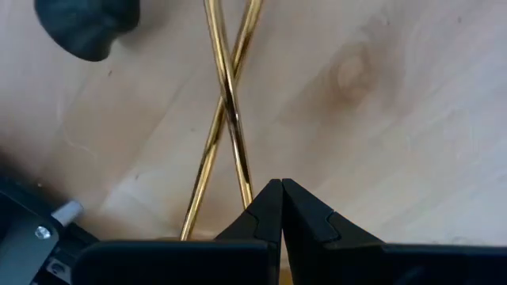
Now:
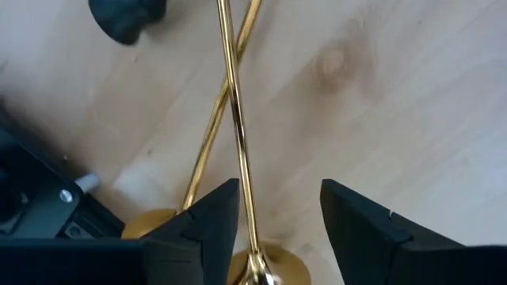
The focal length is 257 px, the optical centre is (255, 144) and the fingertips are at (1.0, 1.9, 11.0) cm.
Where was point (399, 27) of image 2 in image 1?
[431, 28]
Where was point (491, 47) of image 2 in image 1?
out of view
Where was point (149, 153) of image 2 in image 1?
[137, 178]
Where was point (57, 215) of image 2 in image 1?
[34, 256]
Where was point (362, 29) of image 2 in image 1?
[385, 32]
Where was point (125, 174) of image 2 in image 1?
[111, 200]
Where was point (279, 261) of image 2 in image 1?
out of view
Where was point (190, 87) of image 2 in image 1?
[179, 103]
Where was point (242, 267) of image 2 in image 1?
out of view
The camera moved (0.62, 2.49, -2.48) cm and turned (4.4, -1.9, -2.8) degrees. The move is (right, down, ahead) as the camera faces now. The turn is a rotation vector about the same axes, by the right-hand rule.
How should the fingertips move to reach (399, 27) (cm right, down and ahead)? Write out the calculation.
In image 1: (431, 28)
Lens distortion: small
Corrected for the turn = (431, 28) rotated by (-4.4, 1.9, 2.8) degrees = (443, 57)
Parallax in x = 443 − 399 = 44 px
Pixels from centre = 443 − 255 = 188 px
Depth = (focal length × move right − pixels from centre × move ahead) ÷ parallax = (257 × 0.62 − 188 × (-2.48)) ÷ 44 = (159.34 − (-466.24)) ÷ 44 = 625.58 ÷ 44 = 14.2 cm
Right of the camera = (x − centre x) × depth ÷ focal length = (399 − 255) × 14.2 ÷ 257 = 8.0 cm
Down from the camera = (y − centre y) × depth ÷ focal length = (27 − 144) × 14.2 ÷ 257 = -6.5 cm
From the fingertips = (right, down, depth) − fingertips = (8.0, -6.5, 14.2) − (1.0, 1.9, 11.0) = (7.0, -8.4, 3.2) cm
If I closed now, would that point be between the fingertips? no
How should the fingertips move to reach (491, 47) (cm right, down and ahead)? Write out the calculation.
In image 1: out of view, so can't triangulate
Depth by eye ≈ 13.2 cm
Right of the camera = (x − centre x) × depth ÷ focal length = (491 − 255) × 13.2 ÷ 257 = 12.1 cm
Down from the camera = (y − centre y) × depth ÷ focal length = (47 − 144) × 13.2 ÷ 257 = -5.0 cm
From the fingertips = (right, down, depth) − fingertips = (12.1, -5.0, 13.2) − (1.0, 1.9, 11.0) = (11.1, -6.9, 2.2) cm
If I closed now, would that point be between the fingertips? no
